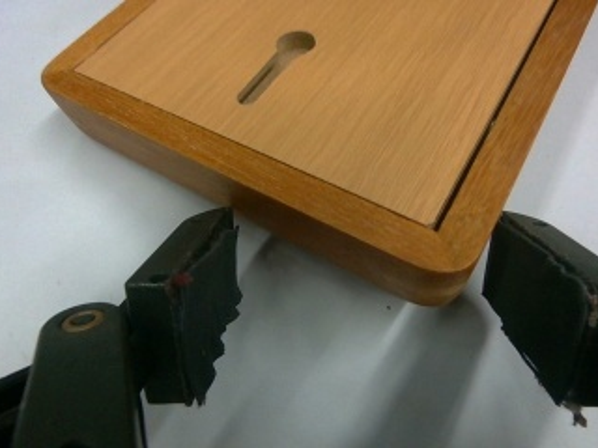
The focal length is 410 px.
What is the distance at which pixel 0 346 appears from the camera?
0.10m

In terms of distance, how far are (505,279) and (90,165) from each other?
0.377 feet

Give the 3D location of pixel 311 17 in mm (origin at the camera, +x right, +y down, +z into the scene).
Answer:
(3, -52, 101)

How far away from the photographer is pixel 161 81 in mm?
105

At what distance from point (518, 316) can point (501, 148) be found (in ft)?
0.11

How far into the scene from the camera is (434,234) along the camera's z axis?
7.5 cm

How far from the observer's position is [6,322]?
0.338ft

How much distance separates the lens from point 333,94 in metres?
0.09

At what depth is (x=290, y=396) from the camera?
0.09m

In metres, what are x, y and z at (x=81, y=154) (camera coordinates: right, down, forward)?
(-0.064, -0.021, 0.124)

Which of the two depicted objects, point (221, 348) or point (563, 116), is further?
point (563, 116)

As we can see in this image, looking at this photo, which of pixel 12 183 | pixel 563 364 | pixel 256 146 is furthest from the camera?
pixel 12 183

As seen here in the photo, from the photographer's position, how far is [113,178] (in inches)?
4.72

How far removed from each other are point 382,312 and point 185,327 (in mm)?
54

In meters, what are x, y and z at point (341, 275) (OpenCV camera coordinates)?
(0.011, 0.014, 0.106)

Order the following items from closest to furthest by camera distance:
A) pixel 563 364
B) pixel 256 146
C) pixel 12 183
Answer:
pixel 563 364
pixel 256 146
pixel 12 183

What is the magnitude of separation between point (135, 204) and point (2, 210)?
3.6 centimetres

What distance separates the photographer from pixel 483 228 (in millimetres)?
69

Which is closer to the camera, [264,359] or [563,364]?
[563,364]

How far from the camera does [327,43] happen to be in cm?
9.6

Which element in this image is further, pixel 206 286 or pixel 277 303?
pixel 277 303

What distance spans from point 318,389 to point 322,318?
0.055 feet

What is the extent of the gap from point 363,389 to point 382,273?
0.03 meters
